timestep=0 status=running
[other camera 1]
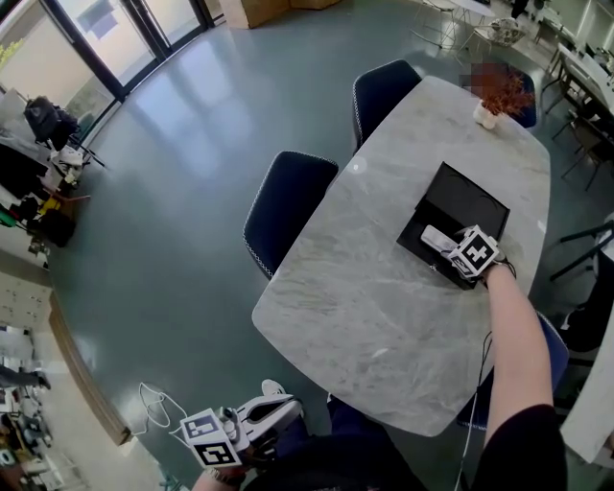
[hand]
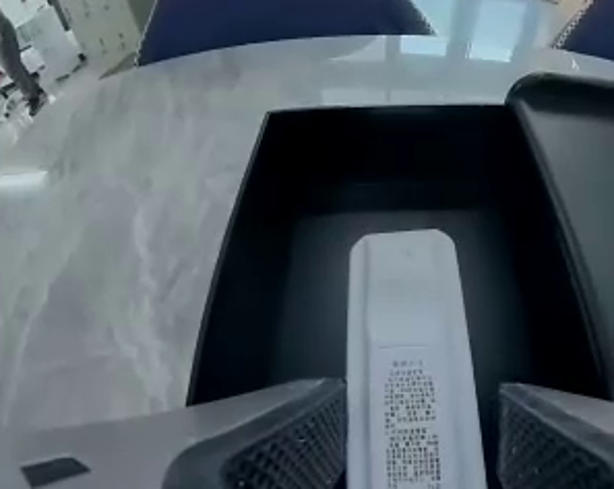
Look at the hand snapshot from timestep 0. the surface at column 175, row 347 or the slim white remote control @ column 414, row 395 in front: slim white remote control @ column 414, row 395
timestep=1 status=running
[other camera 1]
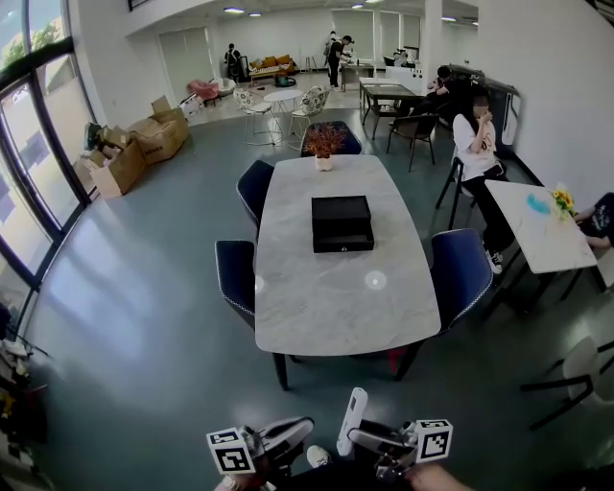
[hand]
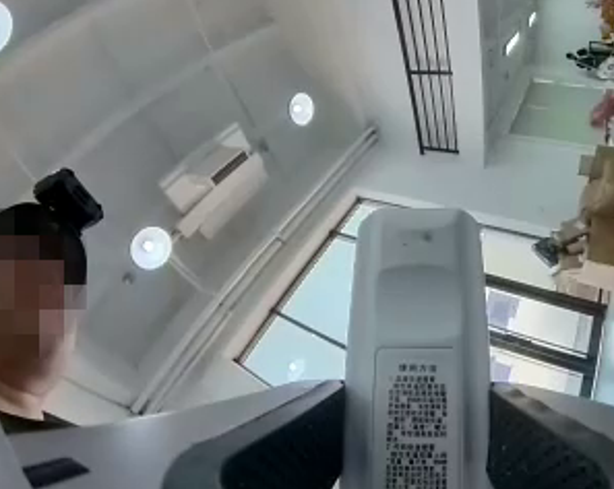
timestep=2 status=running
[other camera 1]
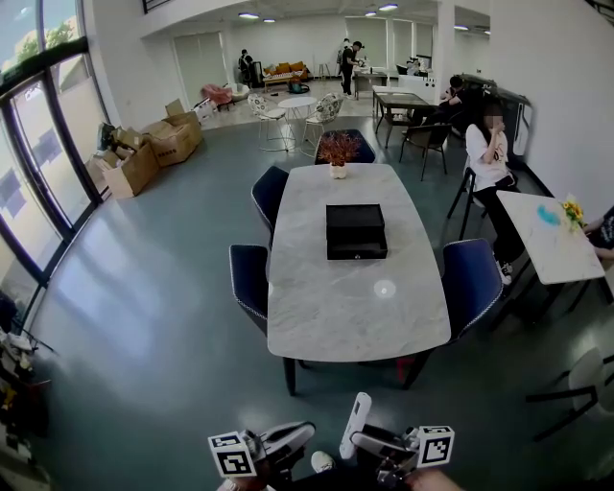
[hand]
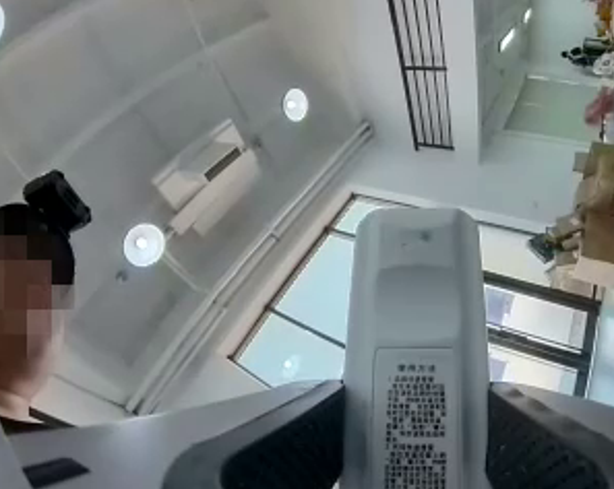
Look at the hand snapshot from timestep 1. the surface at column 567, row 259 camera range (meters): 2.702
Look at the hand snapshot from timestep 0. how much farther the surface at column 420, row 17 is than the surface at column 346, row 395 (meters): 0.242
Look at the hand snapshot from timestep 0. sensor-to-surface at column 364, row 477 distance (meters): 0.103
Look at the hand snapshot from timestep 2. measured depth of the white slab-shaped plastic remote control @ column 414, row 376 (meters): 0.085
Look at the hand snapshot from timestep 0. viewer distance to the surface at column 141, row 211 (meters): 0.227
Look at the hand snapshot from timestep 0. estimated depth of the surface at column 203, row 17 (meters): 0.358
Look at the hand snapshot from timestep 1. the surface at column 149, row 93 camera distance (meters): 4.107
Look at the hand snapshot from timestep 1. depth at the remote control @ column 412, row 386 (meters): 0.083
